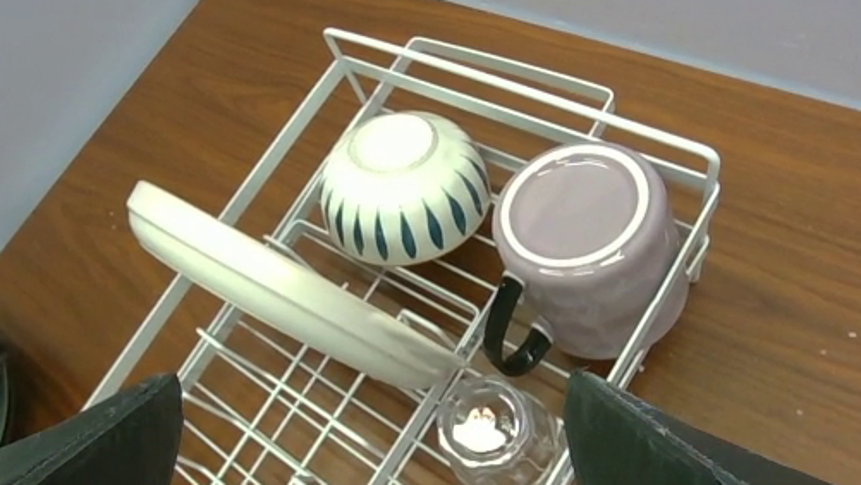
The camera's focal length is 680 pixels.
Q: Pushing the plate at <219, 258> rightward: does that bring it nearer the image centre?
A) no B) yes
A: B
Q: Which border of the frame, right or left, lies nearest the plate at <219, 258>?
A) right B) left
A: B
